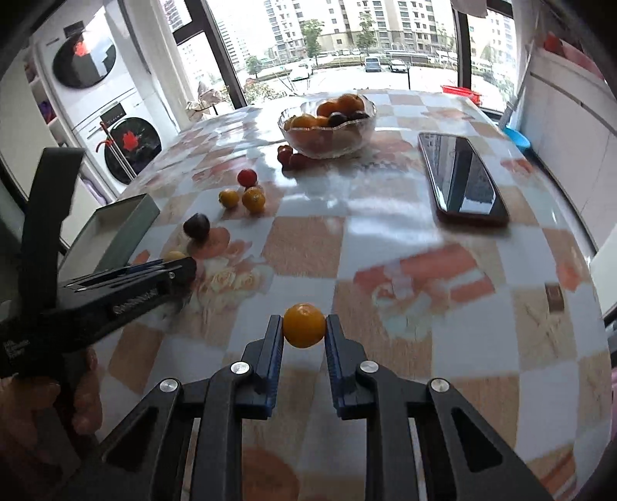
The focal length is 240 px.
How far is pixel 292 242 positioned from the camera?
19.5cm

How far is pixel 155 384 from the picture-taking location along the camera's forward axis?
142 mm

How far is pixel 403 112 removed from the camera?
316mm

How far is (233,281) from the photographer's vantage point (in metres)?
0.185

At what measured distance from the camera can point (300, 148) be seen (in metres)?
0.258

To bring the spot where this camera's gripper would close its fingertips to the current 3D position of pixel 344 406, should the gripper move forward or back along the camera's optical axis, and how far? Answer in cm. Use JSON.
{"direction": "back", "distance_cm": 6.6}

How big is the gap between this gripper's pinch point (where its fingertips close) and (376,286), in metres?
0.058

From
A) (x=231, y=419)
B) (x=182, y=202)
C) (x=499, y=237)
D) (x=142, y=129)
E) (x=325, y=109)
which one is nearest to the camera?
(x=231, y=419)

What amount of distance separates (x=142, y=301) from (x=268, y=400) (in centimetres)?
8.4

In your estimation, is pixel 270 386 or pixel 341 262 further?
pixel 341 262

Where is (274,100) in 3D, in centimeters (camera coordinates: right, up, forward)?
(-7.0, 41.6, 49.9)

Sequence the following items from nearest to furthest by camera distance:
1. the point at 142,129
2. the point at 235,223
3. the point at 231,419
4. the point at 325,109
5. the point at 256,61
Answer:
the point at 231,419 < the point at 235,223 < the point at 325,109 < the point at 142,129 < the point at 256,61

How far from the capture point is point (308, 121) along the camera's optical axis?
23.3 centimetres

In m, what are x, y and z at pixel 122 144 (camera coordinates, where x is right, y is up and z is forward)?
(-1.131, 0.751, 1.025)

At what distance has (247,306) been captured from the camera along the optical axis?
0.550ft

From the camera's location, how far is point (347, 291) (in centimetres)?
15.7

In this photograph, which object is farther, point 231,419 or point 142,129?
point 142,129

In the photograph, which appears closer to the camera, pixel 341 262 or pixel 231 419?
pixel 231 419

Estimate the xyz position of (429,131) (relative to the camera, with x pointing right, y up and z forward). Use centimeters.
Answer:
(18.3, 19.0, 26.6)

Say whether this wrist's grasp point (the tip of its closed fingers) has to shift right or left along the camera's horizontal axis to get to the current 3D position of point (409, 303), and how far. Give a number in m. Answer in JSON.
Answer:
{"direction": "right", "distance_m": 0.068}

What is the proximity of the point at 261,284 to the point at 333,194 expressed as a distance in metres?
0.110

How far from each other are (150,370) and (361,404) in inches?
6.80

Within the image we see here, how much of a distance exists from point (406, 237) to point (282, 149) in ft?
0.614

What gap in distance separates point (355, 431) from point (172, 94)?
2049mm

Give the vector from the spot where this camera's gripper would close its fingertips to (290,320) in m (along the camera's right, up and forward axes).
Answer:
(-0.006, 0.010, -0.019)

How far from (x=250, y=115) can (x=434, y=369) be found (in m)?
0.574

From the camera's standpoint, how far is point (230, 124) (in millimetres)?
459
